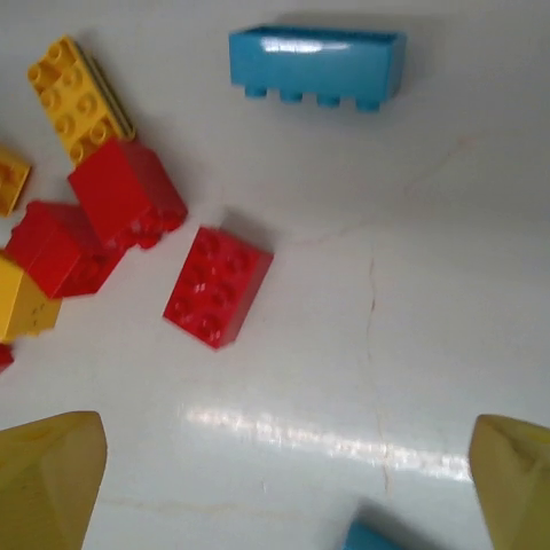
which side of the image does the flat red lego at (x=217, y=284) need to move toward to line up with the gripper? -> Right.
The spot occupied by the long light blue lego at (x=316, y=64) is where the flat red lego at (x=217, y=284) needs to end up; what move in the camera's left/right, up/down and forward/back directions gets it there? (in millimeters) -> Right: 41 mm / up: 82 mm / back: 33 mm.
